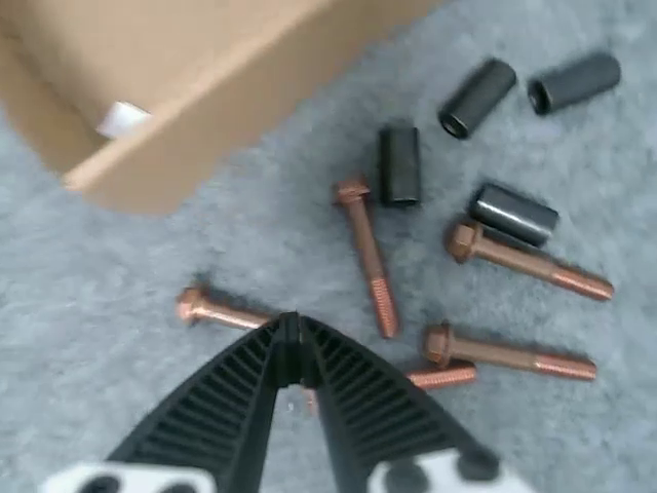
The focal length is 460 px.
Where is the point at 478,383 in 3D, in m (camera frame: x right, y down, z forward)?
(0.068, 0.062, 0.210)

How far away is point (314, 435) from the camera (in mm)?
212

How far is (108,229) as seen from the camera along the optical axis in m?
0.227

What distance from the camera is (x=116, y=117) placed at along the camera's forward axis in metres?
0.229

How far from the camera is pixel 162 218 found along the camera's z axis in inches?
8.88

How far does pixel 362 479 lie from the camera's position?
0.076 meters

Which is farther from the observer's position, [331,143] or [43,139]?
[331,143]

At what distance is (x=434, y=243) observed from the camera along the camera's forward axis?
0.216 metres

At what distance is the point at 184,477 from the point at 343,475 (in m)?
0.028

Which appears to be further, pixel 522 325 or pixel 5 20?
pixel 5 20

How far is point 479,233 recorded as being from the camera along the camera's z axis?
7.85 inches

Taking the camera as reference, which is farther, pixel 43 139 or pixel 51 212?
pixel 51 212

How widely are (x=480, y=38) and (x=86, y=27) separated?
0.198 meters

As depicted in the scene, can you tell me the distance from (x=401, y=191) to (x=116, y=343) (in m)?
0.151

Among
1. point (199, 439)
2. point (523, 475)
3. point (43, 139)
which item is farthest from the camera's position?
point (523, 475)

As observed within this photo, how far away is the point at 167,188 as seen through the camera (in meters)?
0.204

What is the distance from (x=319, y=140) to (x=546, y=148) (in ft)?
0.350

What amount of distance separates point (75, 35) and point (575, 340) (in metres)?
0.284

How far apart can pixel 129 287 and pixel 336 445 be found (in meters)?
0.166

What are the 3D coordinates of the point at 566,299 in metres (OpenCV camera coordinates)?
(0.108, 0.024, 0.211)

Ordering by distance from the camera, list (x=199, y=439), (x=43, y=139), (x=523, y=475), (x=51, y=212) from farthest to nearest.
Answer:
(x=51, y=212), (x=523, y=475), (x=43, y=139), (x=199, y=439)

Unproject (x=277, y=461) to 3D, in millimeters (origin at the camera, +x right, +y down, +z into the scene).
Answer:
(-23, 98, 212)

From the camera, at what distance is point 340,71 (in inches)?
8.68
